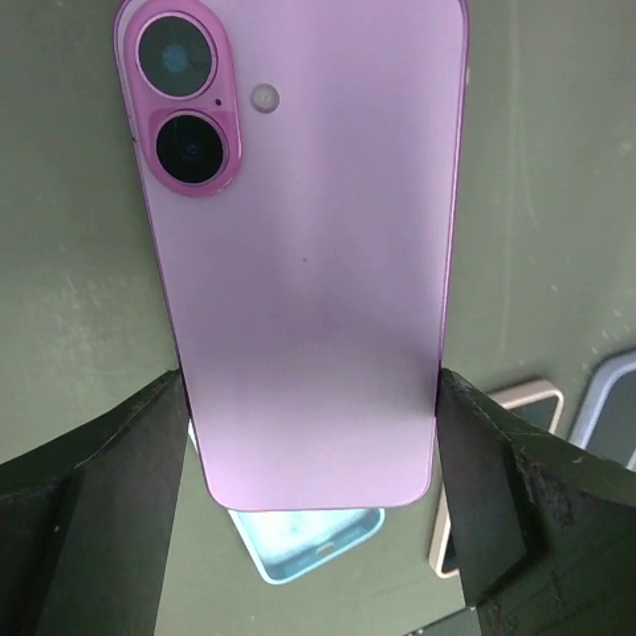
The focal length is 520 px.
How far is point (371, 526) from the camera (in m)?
0.297
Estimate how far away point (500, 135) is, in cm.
22.0
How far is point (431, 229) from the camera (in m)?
0.118
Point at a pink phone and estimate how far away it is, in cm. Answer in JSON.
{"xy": [297, 125], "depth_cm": 10.6}
